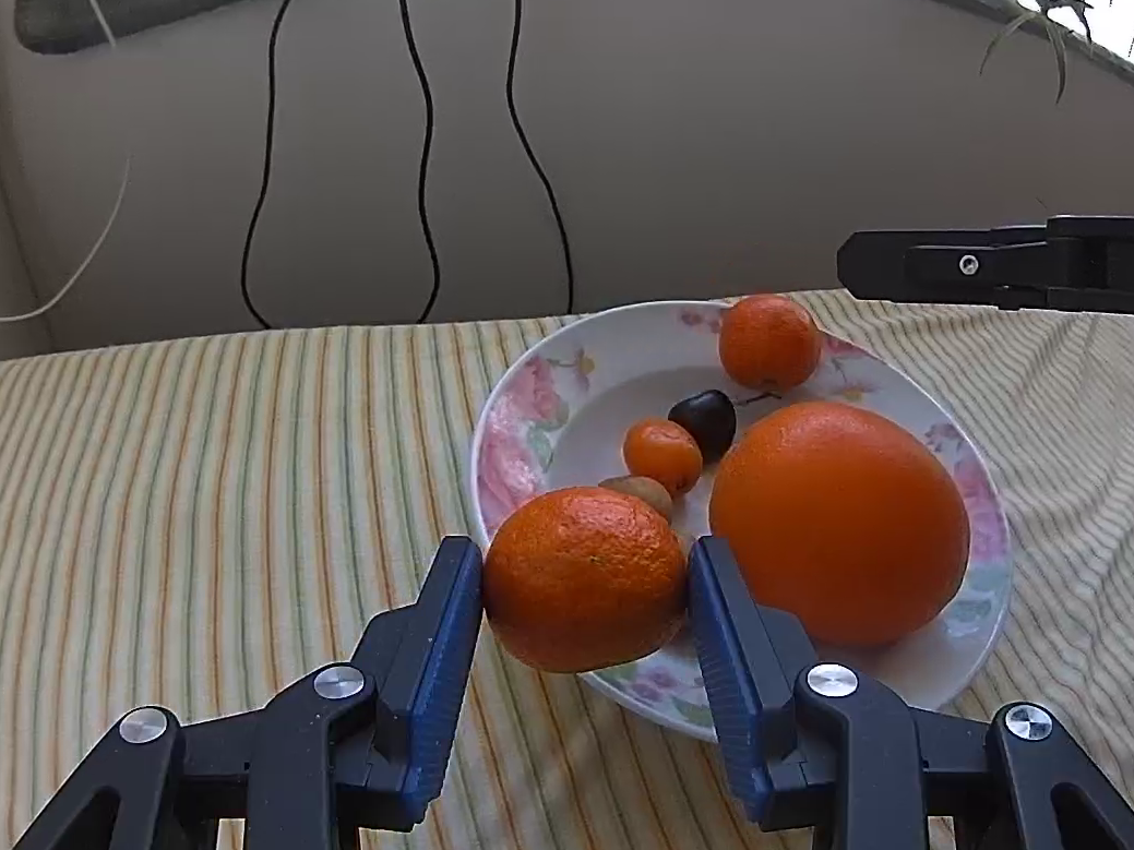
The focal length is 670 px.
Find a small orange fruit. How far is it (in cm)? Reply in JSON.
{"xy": [583, 574], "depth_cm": 10.9}
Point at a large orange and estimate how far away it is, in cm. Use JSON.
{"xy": [844, 521], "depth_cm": 15.2}
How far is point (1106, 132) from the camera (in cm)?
51.8
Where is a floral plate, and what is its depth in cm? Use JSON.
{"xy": [552, 421], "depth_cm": 22.0}
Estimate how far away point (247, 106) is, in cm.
33.4
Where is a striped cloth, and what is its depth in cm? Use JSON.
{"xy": [49, 545], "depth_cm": 17.3}
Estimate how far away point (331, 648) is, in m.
0.17
